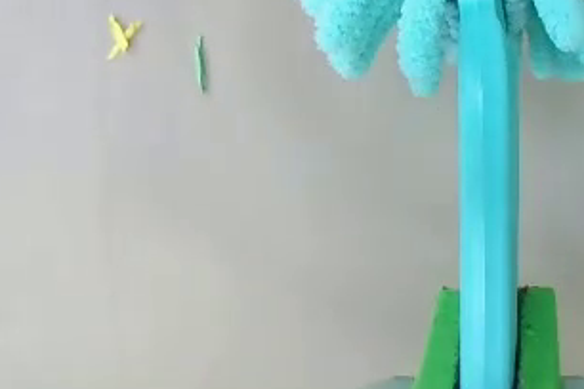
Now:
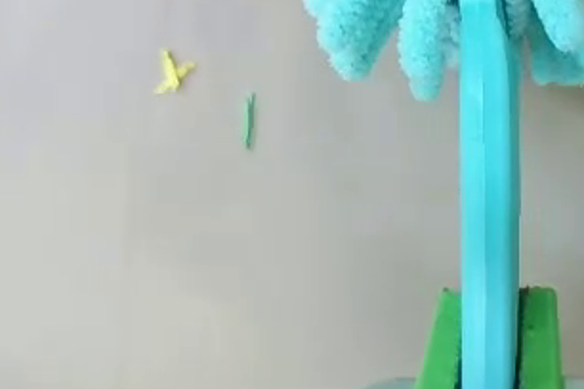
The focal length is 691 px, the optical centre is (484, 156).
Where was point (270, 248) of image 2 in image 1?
[243, 182]
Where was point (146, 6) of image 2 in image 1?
out of view
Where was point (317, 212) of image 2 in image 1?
[284, 136]
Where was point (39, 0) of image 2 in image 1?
out of view
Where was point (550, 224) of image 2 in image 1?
hidden
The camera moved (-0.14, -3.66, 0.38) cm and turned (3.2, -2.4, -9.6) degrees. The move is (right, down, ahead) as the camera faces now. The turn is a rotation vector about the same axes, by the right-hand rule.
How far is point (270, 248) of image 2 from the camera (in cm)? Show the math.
In image 1: (243, 182)
Lens distortion: too large to triangulate
Depth by eye ≈ 36.0 cm
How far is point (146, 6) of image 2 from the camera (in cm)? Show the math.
In image 1: out of view, so can't triangulate
Depth by eye ≈ 40.4 cm
